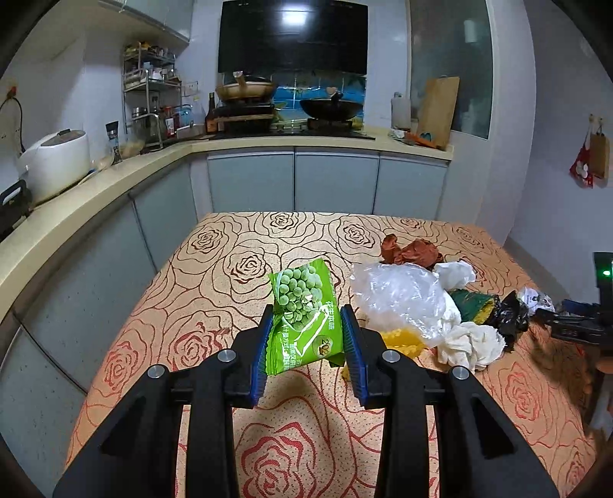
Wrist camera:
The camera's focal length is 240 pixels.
A string stretched from the spot at pixel (363, 117) to the spot at pixel (243, 367) would measure 156.1 centimeters.
The spot at pixel (243, 367) appears at a camera distance of 7.2 centimeters.
The spot at pixel (309, 221) and the spot at pixel (364, 145) sit about 63.4 centimeters from each other.
